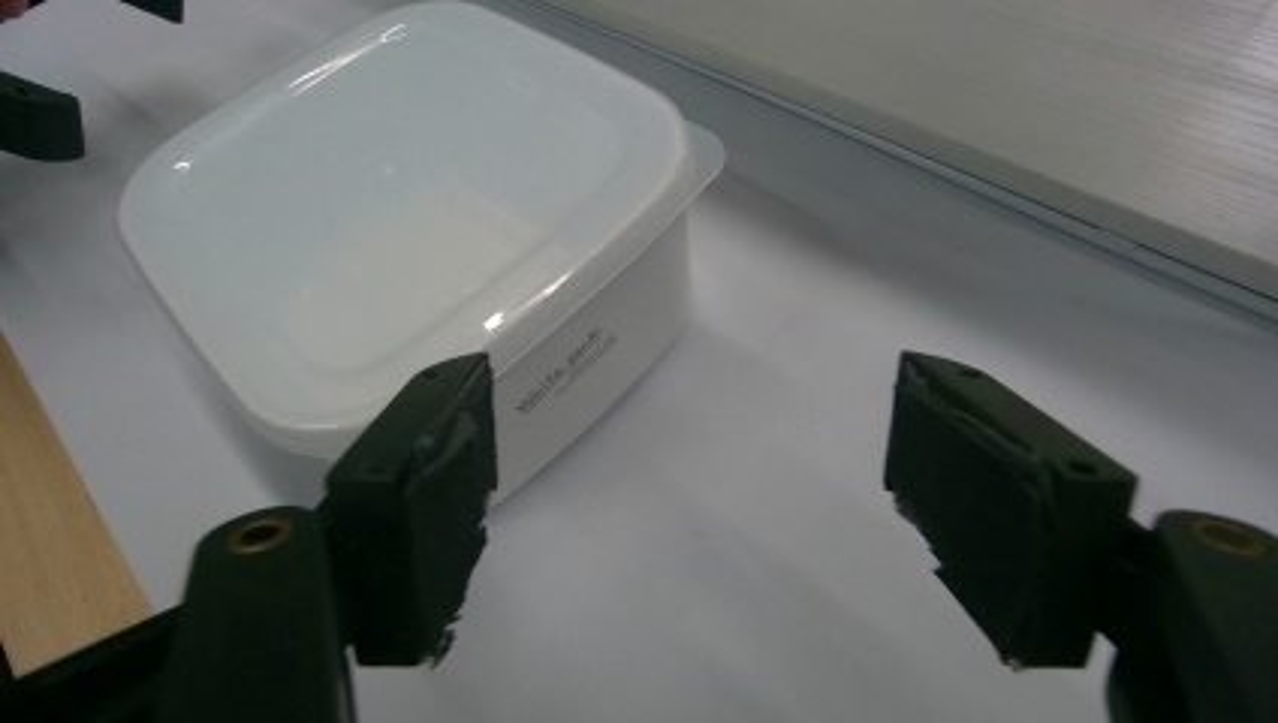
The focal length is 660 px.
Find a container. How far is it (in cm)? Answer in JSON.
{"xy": [414, 212], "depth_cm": 15.1}
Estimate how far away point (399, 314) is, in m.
0.14
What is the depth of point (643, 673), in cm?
15.0
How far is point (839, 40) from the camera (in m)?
0.23
